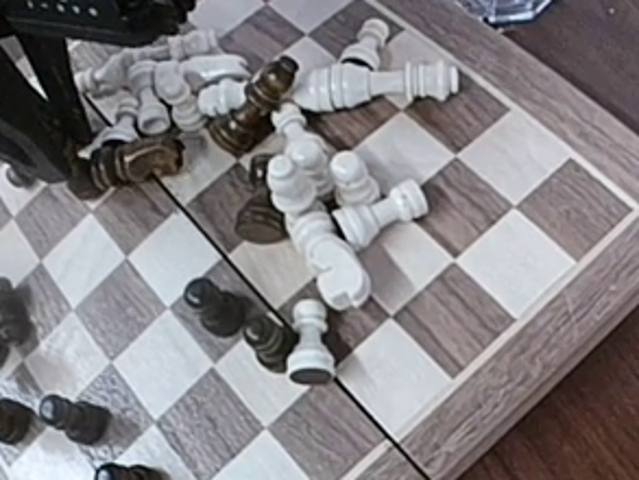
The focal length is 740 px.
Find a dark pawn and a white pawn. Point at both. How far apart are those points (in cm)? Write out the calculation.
Dark pawn: at (79, 420), depth ≈ 24.3 cm
White pawn: at (312, 363), depth ≈ 23.4 cm
Difference in the image plane ≈ 8.8 cm
Depth difference = 24.3 - 23.4 = 0.9 cm
Straight-line distance = √(difference in the image plane² + depth difference²) = √(8.8² + 0.9²) = 8.8 cm
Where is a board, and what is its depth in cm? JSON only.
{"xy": [559, 221], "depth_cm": 25.6}
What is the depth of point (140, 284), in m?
0.27
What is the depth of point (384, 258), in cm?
25.9
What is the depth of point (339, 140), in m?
0.28
